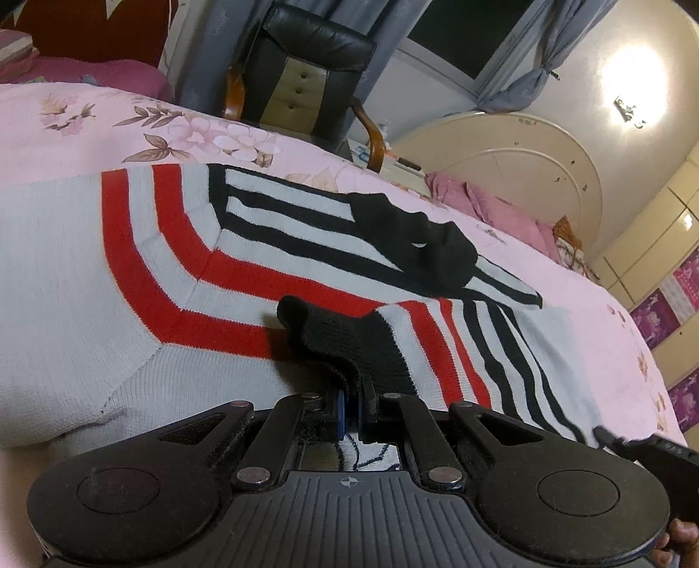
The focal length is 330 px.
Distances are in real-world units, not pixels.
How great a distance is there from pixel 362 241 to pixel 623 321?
771mm

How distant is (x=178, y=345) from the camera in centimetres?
13.8

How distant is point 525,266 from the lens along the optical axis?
43.1cm

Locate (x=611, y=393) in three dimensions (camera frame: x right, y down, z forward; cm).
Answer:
(38.3, 13.3, 35.2)

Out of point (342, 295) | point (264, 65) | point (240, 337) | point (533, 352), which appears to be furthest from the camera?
point (264, 65)

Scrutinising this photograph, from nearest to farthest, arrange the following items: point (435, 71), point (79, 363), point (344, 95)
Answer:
point (79, 363) → point (344, 95) → point (435, 71)

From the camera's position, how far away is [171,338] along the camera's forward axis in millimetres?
137

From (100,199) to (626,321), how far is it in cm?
101.9

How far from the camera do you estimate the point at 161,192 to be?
0.600ft

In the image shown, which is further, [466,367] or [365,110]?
[365,110]

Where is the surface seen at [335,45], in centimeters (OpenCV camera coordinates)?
(-5.1, -93.8, 91.6)

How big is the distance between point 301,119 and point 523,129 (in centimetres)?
117.9

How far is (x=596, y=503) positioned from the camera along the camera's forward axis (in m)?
0.043

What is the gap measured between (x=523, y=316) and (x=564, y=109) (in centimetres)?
179.9

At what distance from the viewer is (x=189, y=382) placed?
0.428ft

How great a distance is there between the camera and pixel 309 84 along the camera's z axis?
39.32 inches

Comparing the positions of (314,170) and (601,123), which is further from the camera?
(601,123)

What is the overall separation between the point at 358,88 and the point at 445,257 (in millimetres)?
1173

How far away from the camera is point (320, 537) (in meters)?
0.046

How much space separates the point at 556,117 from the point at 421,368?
192.8 cm

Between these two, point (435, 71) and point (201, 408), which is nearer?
point (201, 408)

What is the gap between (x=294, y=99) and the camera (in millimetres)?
1017

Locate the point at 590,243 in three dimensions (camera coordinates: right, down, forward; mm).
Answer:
(1937, -485, 2083)
